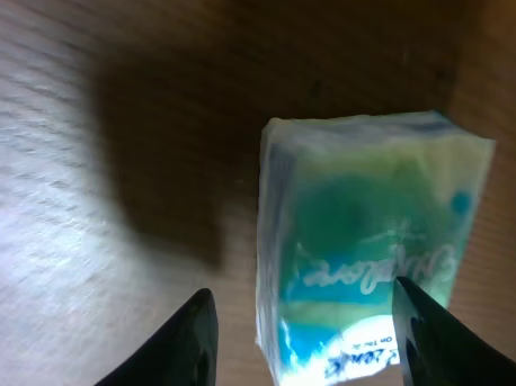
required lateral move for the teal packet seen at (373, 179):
Right
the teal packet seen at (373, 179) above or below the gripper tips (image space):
Above
